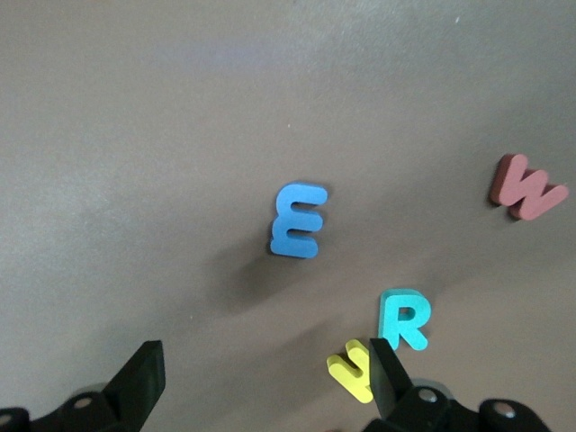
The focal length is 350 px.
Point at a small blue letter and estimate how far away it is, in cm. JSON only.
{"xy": [301, 247], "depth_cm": 17.6}
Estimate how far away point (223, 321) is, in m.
0.19
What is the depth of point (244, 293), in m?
0.19
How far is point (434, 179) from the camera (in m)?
0.18
